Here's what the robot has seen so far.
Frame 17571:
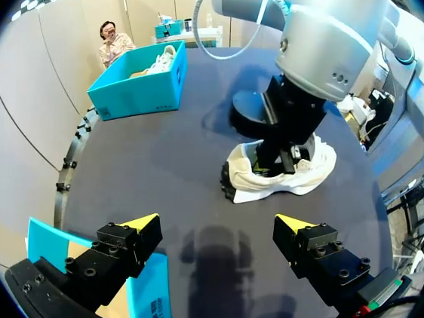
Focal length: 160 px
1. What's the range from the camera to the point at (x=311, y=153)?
Somewhere near 255 millimeters.
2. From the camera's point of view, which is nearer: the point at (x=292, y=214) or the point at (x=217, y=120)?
The point at (x=292, y=214) is closer to the camera.
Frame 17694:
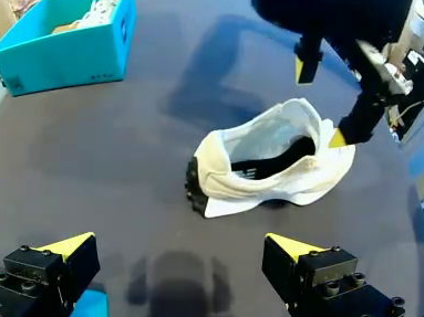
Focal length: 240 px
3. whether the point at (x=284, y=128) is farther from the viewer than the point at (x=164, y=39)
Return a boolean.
False
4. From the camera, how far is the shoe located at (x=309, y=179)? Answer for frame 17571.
It's 282 millimeters away.
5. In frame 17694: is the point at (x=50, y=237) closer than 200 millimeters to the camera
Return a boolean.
False
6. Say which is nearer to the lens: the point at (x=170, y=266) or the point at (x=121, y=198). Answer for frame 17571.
The point at (x=170, y=266), by the look of it.
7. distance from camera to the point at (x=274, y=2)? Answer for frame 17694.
The camera is 103 millimeters from the point at (x=274, y=2).
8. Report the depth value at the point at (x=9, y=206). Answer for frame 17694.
The point at (x=9, y=206) sits about 277 millimeters away.
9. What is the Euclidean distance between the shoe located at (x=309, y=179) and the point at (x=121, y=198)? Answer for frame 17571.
Looks like 418 millimeters.
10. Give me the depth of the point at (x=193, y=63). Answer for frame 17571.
Estimated at 691 millimeters.
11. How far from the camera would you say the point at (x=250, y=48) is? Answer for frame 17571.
Roughly 843 millimeters from the viewpoint.
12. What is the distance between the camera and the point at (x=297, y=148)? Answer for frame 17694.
Roughly 356 millimeters.
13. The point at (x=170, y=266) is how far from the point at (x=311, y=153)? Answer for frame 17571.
About 342 millimeters, straight-line.
